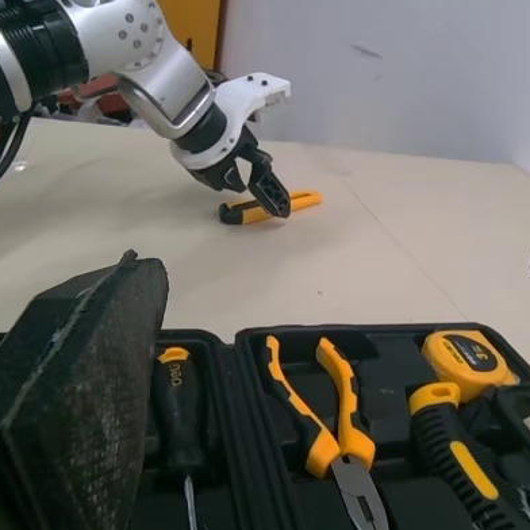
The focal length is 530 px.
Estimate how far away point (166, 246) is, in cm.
44.0
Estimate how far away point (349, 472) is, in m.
0.24
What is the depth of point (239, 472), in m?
0.23
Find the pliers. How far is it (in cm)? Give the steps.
Position in the image: (349, 454)
Endpoints: (305, 465), (368, 436)
Span in pixels = sqrt((368 - 305)**2 + (465 - 436)**2) = 69 px
Physical span ~ 3.4 cm
Distance = focal length * physical span / span in pixels = 530 * 3.4 / 69 = 26.1 cm
